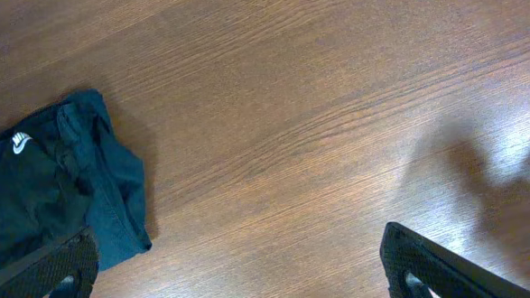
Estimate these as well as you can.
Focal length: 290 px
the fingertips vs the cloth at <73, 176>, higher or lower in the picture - lower
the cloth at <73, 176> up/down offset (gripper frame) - 5.7 inches down
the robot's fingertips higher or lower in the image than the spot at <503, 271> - higher
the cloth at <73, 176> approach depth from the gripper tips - 9.8 inches
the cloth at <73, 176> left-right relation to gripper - left
